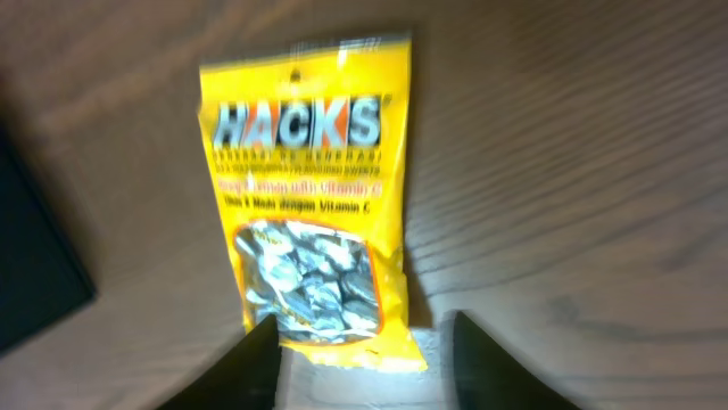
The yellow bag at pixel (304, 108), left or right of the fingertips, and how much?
Left by 0.027 metres
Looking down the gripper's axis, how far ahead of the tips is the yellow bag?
0.103 metres
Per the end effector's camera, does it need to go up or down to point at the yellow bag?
Up
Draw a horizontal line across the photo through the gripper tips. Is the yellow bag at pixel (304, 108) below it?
No
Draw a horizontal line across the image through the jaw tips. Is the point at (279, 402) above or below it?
Below
